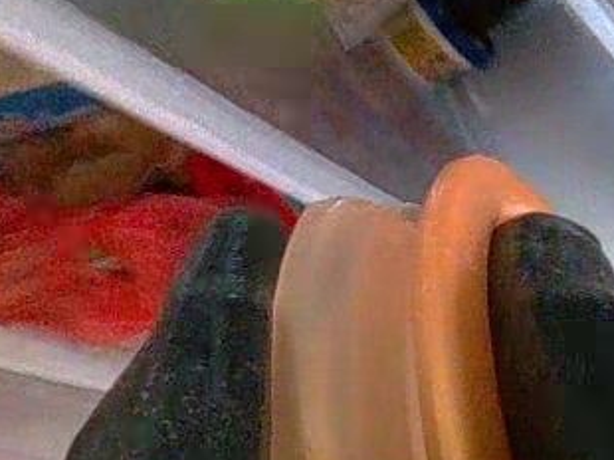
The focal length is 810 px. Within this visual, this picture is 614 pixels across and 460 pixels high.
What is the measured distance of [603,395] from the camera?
6.3cm

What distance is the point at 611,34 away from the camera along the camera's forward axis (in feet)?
1.18

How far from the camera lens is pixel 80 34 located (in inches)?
12.13

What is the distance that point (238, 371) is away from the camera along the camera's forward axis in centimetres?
6.8

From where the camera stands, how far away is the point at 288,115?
432mm

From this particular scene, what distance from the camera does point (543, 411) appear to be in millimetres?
65

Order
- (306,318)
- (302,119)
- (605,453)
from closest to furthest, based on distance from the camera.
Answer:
(605,453) → (306,318) → (302,119)

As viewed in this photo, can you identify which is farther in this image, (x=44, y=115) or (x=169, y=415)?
(x=44, y=115)

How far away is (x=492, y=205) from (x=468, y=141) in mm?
577

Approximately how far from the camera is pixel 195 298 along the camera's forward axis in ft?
0.26

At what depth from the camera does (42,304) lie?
480 millimetres

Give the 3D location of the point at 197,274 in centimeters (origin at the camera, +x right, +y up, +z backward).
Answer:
(-1.1, -0.5, -8.3)

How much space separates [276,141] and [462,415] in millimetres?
345

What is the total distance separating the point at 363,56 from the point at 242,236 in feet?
1.71

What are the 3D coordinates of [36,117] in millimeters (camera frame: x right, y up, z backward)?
(-152, 63, -456)

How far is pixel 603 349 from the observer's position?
6.6 centimetres

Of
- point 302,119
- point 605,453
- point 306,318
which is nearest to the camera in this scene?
point 605,453

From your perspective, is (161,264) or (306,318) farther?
(161,264)

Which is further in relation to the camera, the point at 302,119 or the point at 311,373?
the point at 302,119

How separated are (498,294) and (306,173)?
340 millimetres

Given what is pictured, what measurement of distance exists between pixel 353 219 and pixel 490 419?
0.04m

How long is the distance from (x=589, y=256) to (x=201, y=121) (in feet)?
0.97

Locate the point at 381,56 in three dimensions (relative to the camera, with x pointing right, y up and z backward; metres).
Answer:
(0.058, 0.135, -0.626)
